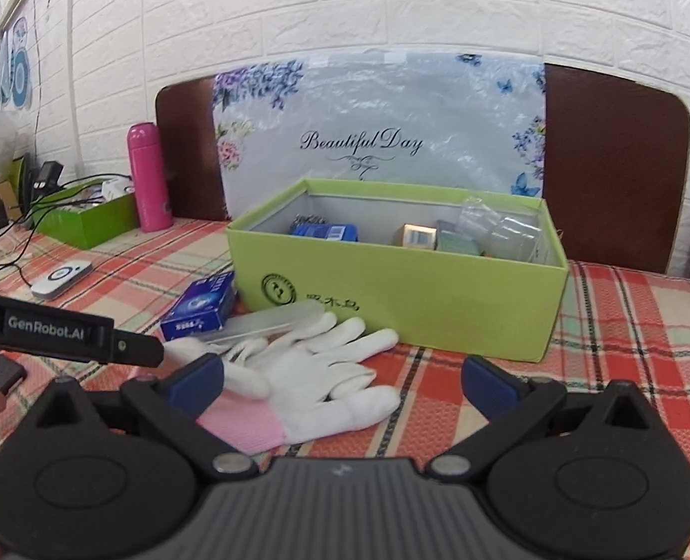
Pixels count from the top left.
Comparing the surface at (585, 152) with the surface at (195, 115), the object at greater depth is the surface at (195, 115).
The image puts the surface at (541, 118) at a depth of 14.4 inches.
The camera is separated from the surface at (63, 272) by 16.1 inches.
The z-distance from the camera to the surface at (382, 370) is 10.7 inches.
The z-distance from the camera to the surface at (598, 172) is 14.2 inches.
